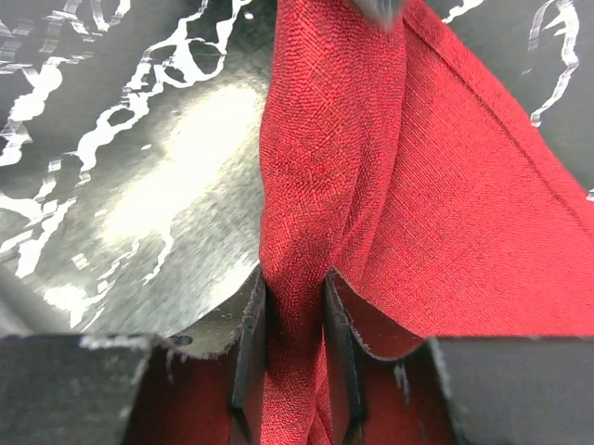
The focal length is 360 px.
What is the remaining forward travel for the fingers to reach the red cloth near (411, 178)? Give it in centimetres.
3.3
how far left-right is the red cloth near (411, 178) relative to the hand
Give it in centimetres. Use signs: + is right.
4.9
